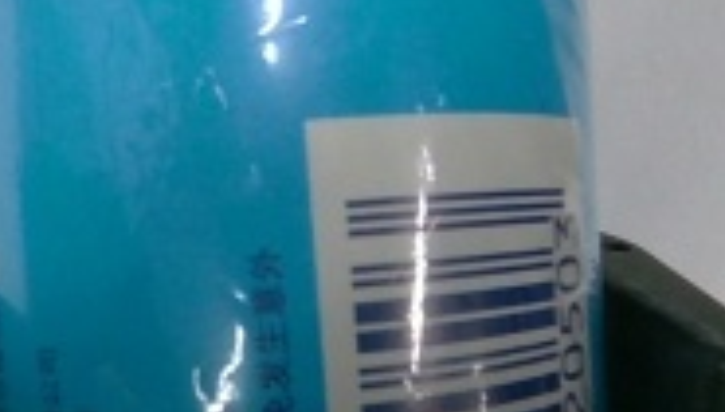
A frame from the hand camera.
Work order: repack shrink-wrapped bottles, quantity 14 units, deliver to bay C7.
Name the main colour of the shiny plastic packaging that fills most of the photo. The packaging is mainly turquoise blue.
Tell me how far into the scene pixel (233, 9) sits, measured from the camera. 5.6 centimetres
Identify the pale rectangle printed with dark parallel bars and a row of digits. It is a barcode.
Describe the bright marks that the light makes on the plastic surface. The light makes jagged white streaks and spots of glare on the plastic.
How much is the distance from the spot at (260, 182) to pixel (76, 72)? 1.6 centimetres
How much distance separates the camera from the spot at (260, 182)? 5.5 centimetres
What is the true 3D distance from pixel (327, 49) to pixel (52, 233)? 2.3 centimetres
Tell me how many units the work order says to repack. The work order says to repack 14 units.
